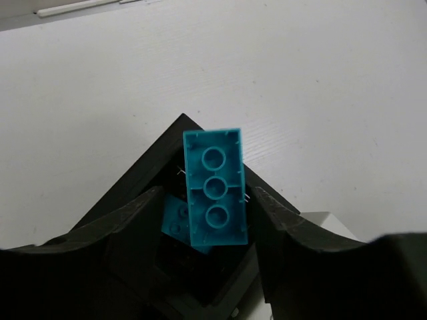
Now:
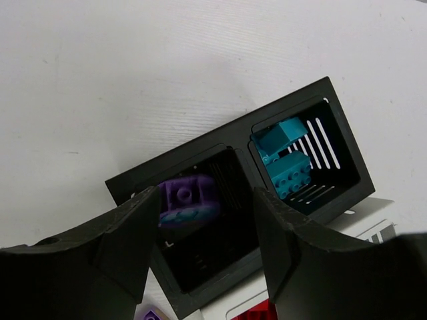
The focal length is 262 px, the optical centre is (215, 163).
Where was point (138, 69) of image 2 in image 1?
[29, 174]
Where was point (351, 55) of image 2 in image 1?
[253, 56]
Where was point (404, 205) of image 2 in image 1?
[383, 179]
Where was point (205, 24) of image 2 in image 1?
[84, 98]
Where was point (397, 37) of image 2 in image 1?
[293, 18]
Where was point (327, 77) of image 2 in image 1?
[182, 114]
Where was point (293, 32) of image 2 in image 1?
[180, 63]
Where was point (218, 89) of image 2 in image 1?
[122, 155]
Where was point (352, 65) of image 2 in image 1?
[258, 65]
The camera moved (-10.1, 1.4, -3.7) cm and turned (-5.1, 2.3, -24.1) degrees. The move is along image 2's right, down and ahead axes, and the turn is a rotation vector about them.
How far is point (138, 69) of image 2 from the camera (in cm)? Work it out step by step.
Match in image 1: (29, 174)
Lens distortion: small
Without the rotation = (29, 174) rotated by (5.1, -2.3, 24.1) degrees = (28, 69)
Disparity in x = 28 - 138 = -110 px
Pixels from centre = 28 - 215 = -187 px
Depth = (focal length × move right - pixels from centre × move ahead) / disparity = (262 × (-10.1) - (-187) × (-3.7)) / (-110) = (-2646.2 - 691.9) / (-110) = -3338.1 / (-110) = 30.3 cm
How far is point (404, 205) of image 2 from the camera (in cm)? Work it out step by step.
Match in image 1: (383, 179)
Lens distortion: small
Without the rotation = (383, 179) rotated by (5.1, -2.3, 24.1) degrees = (351, 219)
Disparity in x = 351 - 404 = -53 px
Pixels from centre = 351 - 215 = 136 px
Depth = (focal length × move right - pixels from centre × move ahead) / disparity = (262 × (-10.1) - 136 × (-3.7)) / (-53) = (-2646.2 - (-503.2)) / (-53) = -2143 / (-53) = 40.4 cm
